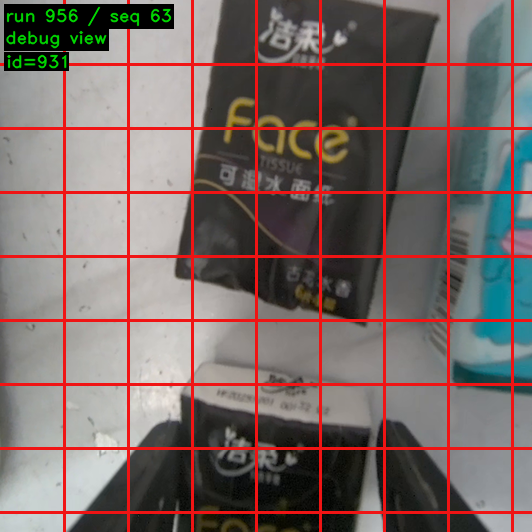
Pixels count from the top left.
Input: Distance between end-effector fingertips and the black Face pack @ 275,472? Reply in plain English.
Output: The black Face pack @ 275,472 lies roughly 0.011 m from the fingertips.
